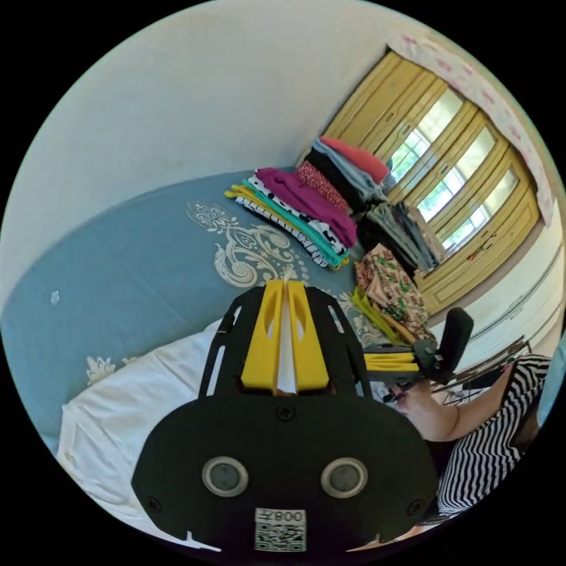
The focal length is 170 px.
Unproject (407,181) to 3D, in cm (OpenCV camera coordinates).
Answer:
(89.1, -77.3, 85.8)

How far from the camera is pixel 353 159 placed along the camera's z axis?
1.992 ft

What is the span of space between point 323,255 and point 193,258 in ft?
1.107

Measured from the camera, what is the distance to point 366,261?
0.587 meters

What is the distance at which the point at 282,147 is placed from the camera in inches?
27.96

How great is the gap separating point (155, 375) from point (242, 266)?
26.6cm

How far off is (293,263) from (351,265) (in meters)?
0.285

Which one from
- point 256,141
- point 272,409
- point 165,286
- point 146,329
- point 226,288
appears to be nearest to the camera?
point 272,409

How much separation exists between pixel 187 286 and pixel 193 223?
176 millimetres

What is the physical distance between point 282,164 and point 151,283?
3.271ft

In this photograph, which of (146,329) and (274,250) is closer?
(146,329)

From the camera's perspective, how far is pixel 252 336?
80 millimetres

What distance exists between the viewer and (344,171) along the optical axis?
645mm

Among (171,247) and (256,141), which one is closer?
(171,247)

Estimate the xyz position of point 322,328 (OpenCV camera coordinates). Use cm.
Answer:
(1.9, 2.1, 8.4)

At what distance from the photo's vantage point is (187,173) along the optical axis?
0.405m

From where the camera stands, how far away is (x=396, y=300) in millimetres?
456

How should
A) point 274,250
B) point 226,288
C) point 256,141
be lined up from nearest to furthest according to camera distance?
point 226,288 < point 274,250 < point 256,141

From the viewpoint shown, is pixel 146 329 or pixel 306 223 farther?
pixel 306 223

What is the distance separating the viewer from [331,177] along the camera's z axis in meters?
0.701

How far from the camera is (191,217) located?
35.0 cm

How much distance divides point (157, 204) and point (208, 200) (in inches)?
5.92

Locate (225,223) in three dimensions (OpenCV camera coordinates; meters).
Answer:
(-0.157, -0.167, 0.399)
